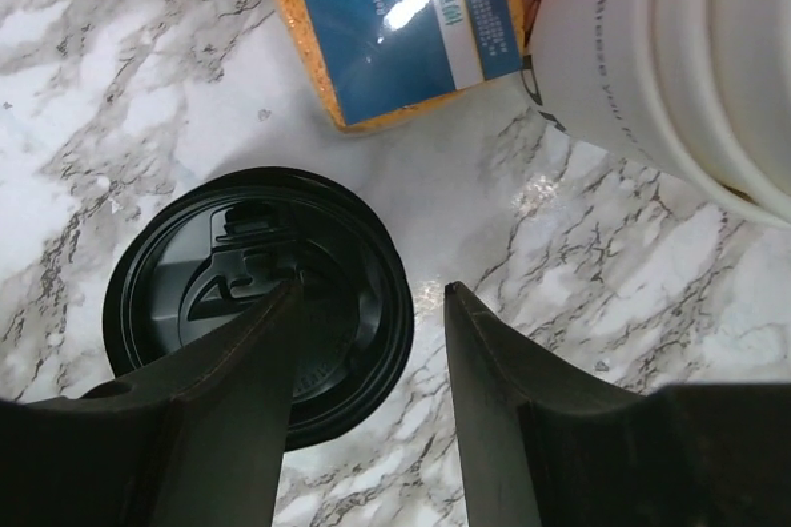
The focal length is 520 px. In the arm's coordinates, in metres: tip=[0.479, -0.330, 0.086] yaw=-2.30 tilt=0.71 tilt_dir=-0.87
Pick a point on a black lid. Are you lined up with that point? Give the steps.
Black lid: at (256, 229)
Spot straight below the gripper: (368, 271)
Gap right in the image ≈ -0.035 m
Gap up in the image ≈ 0.015 m
Image right, in the arm's axes = (cos(yaw), sin(yaw)) = (cos(-2.30), sin(-2.30)) = (-0.666, -0.746)
Image up, in the arm's axes = (-sin(yaw), cos(yaw)) = (0.746, -0.666)
Move = gap right · image right + gap up · image up = -0.035 · (-0.666, -0.746) + 0.015 · (0.746, -0.666) = (0.035, 0.016) m
Target = tip + move = (0.479, -0.330) + (0.035, 0.016) = (0.514, -0.314) m
Length of the move = √(0.035² + 0.016²) = 0.038 m
Lined up (within 0.02 m)? 0.038 ≥ 0.02, so no
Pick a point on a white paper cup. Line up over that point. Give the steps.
White paper cup: at (762, 17)
Spot straight below the gripper: (368, 271)
Gap right in the image ≈ 0.043 m
Gap up in the image ≈ 0.058 m
Image right, in the arm's axes = (cos(yaw), sin(yaw)) = (cos(-2.30), sin(-2.30)) = (-0.666, -0.746)
Image up, in the arm's axes = (-sin(yaw), cos(yaw)) = (0.746, -0.666)
Move = gap right · image right + gap up · image up = 0.043 · (-0.666, -0.746) + 0.058 · (0.746, -0.666) = (0.015, -0.071) m
Target = tip + move = (0.479, -0.330) + (0.015, -0.071) = (0.494, -0.401) m
Length of the move = √(0.015² + (-0.071)²) = 0.073 m
Lined up before the move (within 0.02 m)? 0.073 ≥ 0.02, so no
